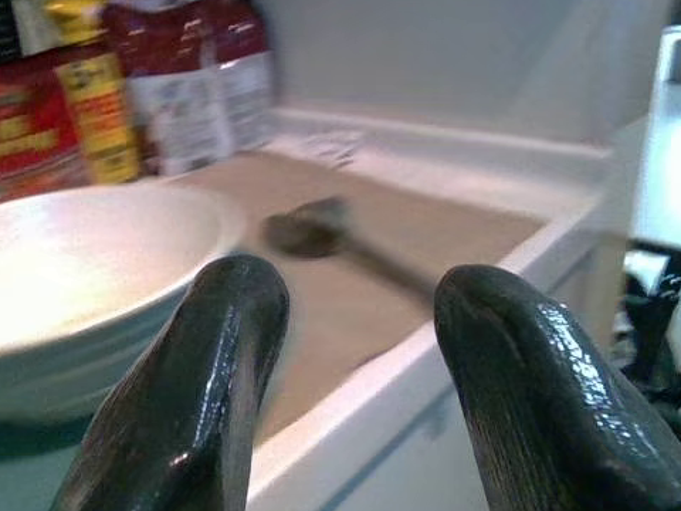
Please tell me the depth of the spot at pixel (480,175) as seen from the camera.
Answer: 48 centimeters.
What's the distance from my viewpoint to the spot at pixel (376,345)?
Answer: 28 centimeters.
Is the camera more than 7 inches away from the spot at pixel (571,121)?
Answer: Yes.
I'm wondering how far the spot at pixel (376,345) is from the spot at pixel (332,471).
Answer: 7 centimeters.
